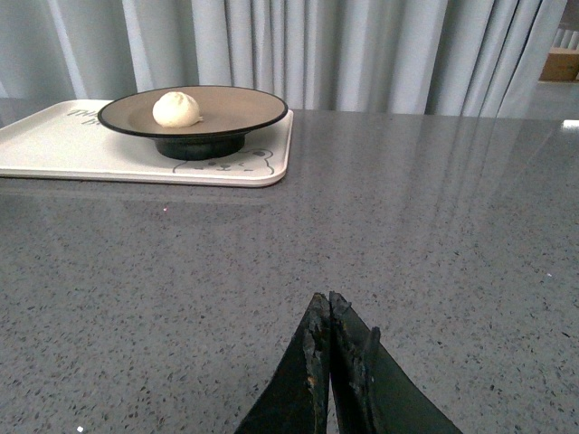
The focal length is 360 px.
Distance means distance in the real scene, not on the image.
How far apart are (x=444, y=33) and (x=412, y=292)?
0.53 m

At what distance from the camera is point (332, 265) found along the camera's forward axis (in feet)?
0.91

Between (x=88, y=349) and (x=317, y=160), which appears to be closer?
(x=88, y=349)

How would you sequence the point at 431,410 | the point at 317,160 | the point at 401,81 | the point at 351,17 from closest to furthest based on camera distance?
the point at 431,410
the point at 317,160
the point at 351,17
the point at 401,81

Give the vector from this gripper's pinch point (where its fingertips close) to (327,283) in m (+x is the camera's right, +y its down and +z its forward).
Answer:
(0.019, 0.022, 0.158)

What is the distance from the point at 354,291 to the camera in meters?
0.25

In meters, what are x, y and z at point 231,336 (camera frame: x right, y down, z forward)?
(-0.035, 0.069, 0.215)

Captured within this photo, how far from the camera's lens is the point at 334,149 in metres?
0.49

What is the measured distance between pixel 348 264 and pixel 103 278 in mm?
181

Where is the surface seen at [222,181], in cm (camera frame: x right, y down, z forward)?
(-7.1, -4.2, 37.9)

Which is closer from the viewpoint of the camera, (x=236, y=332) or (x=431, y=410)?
(x=431, y=410)

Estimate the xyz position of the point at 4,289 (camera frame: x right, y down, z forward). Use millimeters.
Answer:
(-196, 47, 245)

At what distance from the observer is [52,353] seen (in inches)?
7.94

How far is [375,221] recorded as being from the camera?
33.3cm

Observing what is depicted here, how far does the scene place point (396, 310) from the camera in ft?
0.78

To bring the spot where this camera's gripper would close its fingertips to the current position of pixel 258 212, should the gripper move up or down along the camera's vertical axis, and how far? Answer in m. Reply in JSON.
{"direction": "up", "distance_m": 0.031}

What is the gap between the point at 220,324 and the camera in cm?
22.4

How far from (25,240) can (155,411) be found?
210 millimetres

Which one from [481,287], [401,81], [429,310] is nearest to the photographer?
[429,310]

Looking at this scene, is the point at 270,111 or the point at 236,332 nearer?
the point at 236,332

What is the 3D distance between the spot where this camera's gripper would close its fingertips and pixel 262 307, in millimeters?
143

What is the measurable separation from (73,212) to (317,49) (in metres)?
0.45

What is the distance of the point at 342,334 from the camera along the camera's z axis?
0.08 metres

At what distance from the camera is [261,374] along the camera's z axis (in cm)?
19.4

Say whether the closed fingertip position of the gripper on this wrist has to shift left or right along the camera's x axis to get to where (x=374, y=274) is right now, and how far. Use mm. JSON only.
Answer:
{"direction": "right", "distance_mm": 55}

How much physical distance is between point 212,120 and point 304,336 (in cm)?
45.5
